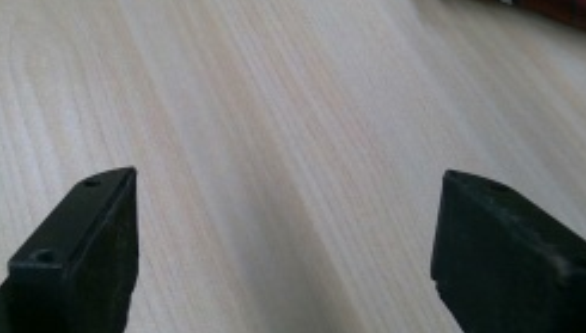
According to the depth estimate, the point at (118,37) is 178 mm from the camera.
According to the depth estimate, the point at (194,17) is 180 mm from the camera.
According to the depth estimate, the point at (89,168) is 165 mm from the camera.
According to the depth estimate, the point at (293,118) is 169 mm from the camera.
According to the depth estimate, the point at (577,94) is 171 mm from the camera.
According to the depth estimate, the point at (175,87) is 172 mm from the camera.
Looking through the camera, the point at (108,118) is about 169 mm away.
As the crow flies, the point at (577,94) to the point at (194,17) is 126 mm.
